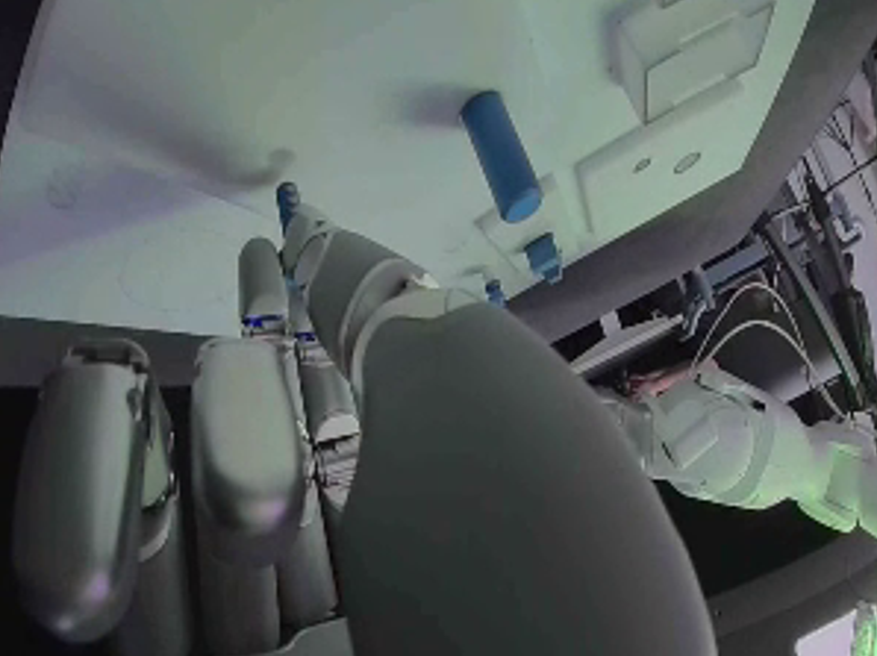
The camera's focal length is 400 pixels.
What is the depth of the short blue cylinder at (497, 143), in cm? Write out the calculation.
Real size ~ 4.1 cm
Edges: (478, 94), (526, 218)
Apparent size = sqrt((526 - 478)**2 + (218 - 94)**2) = 133 px
Distance from the camera = focal length * real size / apparent size = 400 * 4.1 / 133 = 12.3 cm
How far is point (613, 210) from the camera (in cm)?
26.6
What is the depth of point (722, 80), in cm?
15.3
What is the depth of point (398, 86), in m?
0.120
